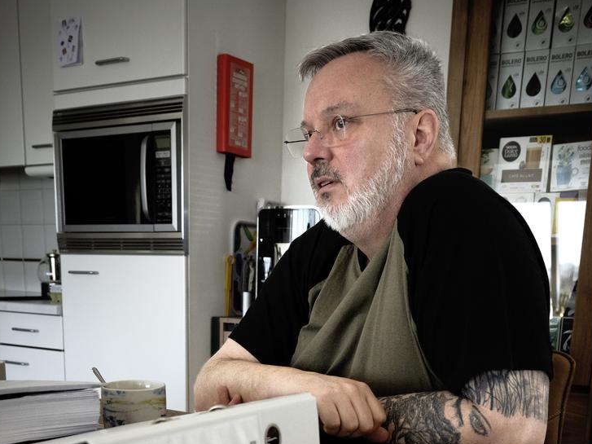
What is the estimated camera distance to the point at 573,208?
68.8 inches

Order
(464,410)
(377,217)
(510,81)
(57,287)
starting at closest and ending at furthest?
(464,410), (377,217), (510,81), (57,287)

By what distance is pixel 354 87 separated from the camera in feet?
3.10

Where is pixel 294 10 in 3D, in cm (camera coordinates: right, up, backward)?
(-1, 113, -246)

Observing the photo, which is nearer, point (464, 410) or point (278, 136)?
point (464, 410)

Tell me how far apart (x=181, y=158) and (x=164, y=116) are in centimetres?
19

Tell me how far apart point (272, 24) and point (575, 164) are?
5.05ft

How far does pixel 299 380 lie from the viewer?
2.34 feet

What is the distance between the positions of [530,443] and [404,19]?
200 centimetres

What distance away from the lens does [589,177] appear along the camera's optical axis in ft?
5.46

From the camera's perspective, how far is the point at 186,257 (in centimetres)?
190

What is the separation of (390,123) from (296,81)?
163 centimetres

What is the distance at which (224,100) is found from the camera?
2.02m

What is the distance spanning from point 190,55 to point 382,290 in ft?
4.74

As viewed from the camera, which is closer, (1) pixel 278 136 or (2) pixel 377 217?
(2) pixel 377 217

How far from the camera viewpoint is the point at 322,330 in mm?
891

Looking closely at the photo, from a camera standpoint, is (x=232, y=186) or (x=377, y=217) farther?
(x=232, y=186)

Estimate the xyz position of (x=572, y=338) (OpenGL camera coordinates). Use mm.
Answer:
(970, -408, -1681)

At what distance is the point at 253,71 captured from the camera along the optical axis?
223cm

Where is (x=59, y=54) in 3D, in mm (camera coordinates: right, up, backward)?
(-1087, 772, -2071)

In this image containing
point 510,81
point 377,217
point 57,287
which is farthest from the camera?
point 57,287

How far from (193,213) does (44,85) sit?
1164 millimetres

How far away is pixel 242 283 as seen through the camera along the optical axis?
2105 millimetres
